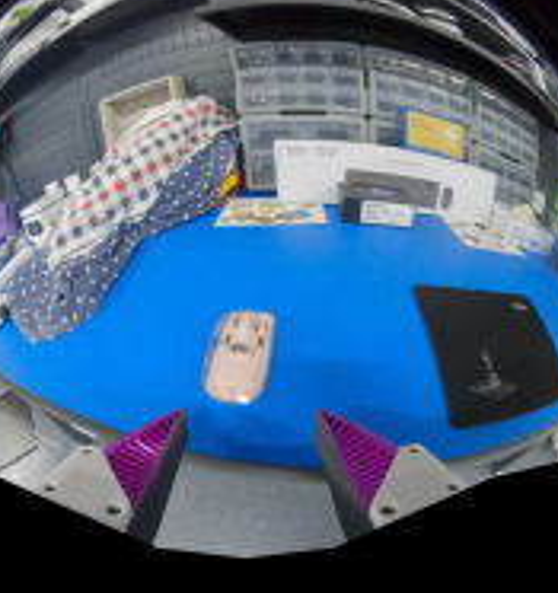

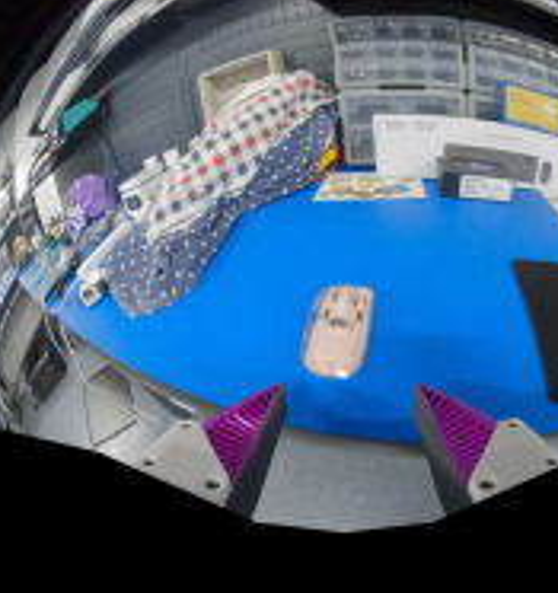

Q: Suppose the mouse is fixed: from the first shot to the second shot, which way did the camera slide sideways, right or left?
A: left
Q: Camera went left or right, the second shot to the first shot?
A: right
